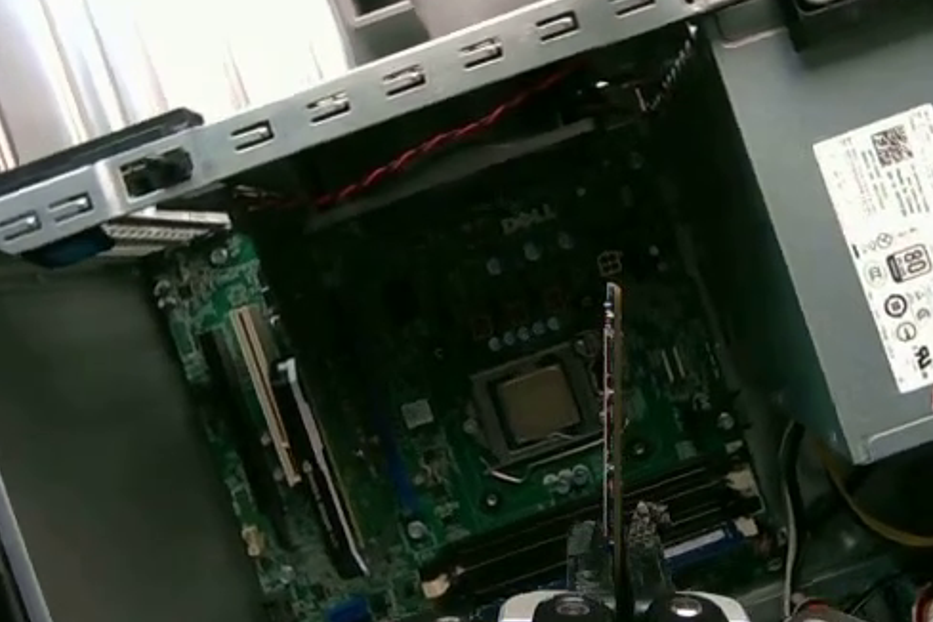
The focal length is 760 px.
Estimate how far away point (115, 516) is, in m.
0.29
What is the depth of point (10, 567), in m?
0.21
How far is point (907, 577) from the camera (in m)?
0.35
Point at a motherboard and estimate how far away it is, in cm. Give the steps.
Position in the image: (405, 483)
Opposite edges: (222, 474), (716, 342)
Size in pixels = sqrt((716 - 222)^2 + (474 - 342)^2) = 511 px
Actual size ≈ 24.6 cm
Depth = focal length * actual size / size in pixels = 760 * 24.6 / 511 = 36.6 cm
